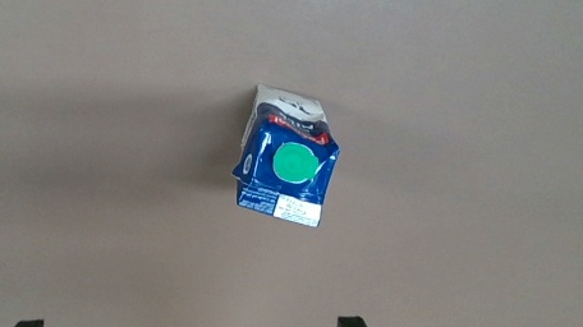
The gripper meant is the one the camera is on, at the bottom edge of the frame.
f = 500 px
To center on the green cap near 293,162, the arm must translate right.
